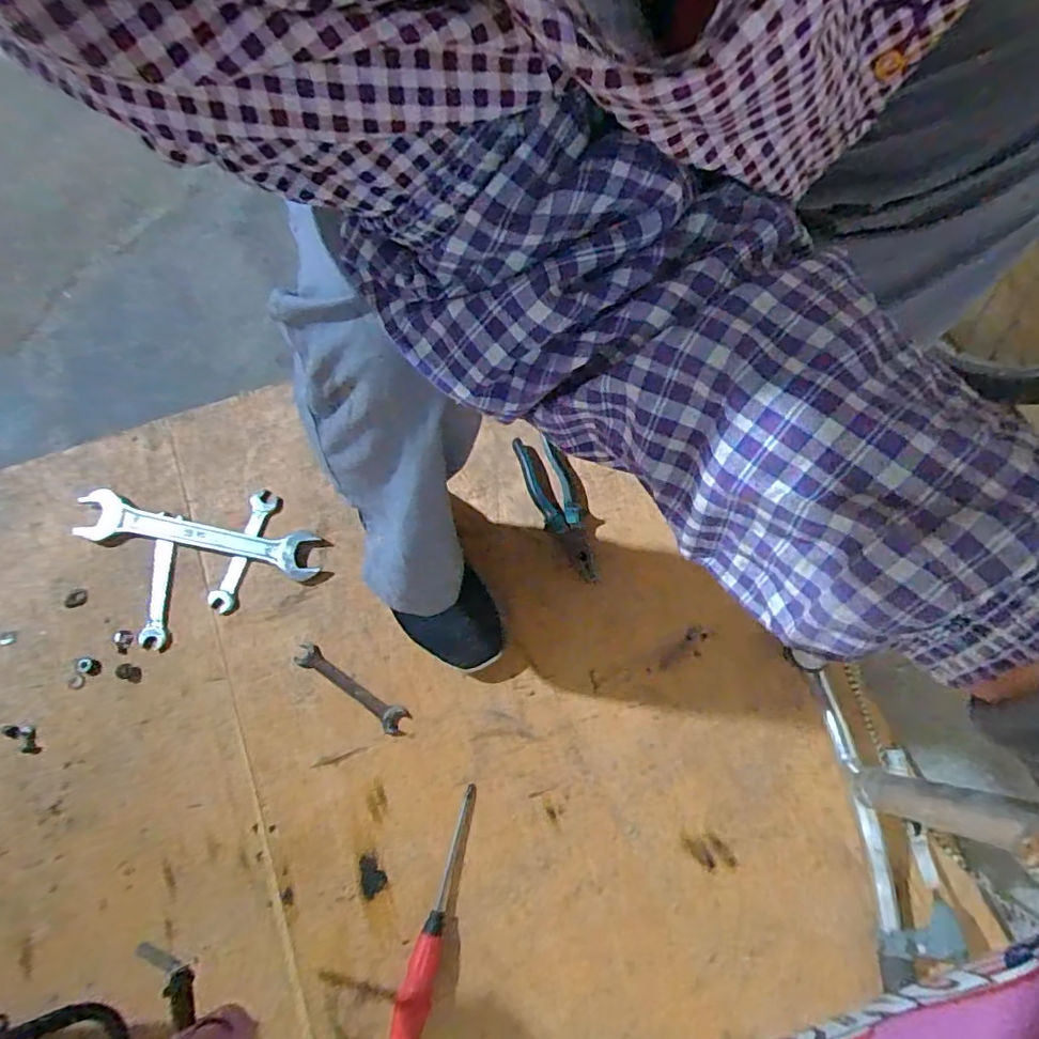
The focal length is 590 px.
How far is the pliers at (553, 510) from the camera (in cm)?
72.0
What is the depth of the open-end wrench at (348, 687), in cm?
65.3
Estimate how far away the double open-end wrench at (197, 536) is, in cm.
70.3
